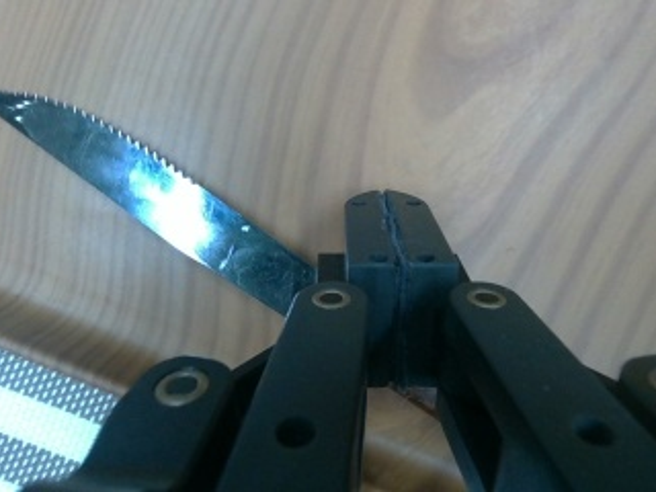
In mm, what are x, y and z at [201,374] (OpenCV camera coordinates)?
(-18, 18, 63)

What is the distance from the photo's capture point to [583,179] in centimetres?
10.8

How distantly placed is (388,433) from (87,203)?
9.3 cm

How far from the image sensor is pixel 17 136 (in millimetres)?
110

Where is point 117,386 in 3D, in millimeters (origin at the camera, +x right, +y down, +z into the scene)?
(-47, 31, 101)

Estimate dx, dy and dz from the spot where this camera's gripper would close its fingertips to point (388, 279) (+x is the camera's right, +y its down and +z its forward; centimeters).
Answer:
(-0.5, 0.4, -3.3)

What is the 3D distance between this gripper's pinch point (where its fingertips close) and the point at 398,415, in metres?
0.041

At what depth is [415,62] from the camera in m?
0.107

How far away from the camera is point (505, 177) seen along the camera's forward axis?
0.355ft

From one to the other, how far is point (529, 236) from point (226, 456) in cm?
8.7

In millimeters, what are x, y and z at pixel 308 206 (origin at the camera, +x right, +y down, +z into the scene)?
(-5, -10, 109)

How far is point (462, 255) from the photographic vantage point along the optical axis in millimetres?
109

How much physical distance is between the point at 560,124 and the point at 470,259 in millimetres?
40

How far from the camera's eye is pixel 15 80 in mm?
109

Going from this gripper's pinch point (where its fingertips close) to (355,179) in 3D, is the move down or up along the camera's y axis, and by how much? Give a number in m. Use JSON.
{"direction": "up", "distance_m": 0.018}

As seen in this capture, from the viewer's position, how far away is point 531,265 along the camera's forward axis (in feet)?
0.357

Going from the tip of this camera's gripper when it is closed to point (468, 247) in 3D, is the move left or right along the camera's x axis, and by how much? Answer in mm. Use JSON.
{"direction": "right", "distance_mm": 19}

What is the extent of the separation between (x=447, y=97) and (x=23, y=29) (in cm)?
10.3

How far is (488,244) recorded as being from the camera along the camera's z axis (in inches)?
4.29

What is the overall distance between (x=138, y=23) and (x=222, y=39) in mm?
20

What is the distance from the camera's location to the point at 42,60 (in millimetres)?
109

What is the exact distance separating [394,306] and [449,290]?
10 mm
